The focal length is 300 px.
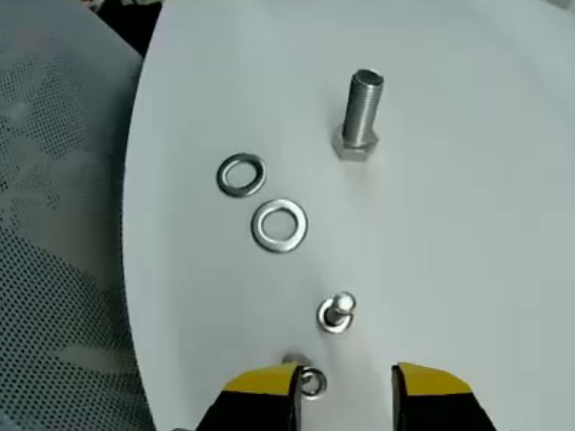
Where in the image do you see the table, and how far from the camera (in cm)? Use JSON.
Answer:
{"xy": [542, 179], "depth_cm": 20.3}

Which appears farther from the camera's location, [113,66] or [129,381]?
[113,66]

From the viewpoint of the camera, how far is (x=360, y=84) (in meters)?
0.16

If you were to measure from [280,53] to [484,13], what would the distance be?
386 millimetres

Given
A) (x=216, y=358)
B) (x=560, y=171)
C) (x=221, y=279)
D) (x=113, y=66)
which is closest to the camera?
(x=216, y=358)

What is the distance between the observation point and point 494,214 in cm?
19.0

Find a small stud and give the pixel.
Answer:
(340, 310)

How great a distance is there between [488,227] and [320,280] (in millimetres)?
131

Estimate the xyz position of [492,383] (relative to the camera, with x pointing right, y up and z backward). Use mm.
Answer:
(129, -109, -140)

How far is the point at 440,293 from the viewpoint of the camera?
0.17 m

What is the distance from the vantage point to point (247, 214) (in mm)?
200

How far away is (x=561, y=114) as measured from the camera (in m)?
0.24

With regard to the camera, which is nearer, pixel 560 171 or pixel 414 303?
pixel 414 303

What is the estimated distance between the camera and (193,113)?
0.806ft

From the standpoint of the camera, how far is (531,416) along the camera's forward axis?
4.84 inches

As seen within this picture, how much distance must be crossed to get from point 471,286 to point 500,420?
0.10m

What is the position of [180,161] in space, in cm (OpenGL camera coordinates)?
(-8.4, 4.2, -22.3)

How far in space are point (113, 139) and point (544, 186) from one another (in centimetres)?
41.0

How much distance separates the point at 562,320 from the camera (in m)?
0.15
